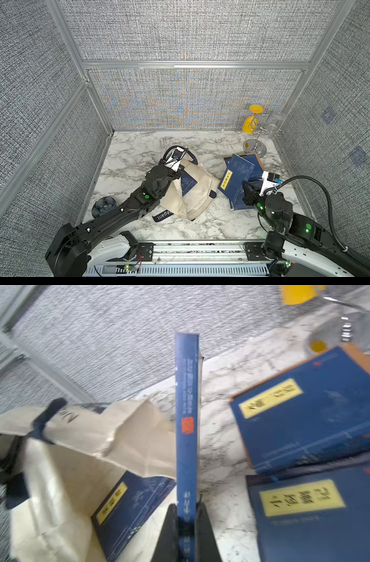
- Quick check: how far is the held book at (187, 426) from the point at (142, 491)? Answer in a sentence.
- That's roughly 39.5 cm.
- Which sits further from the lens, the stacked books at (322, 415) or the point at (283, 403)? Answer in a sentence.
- That would be the point at (283, 403).
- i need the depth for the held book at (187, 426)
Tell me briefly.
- About 7.4 cm from the camera.
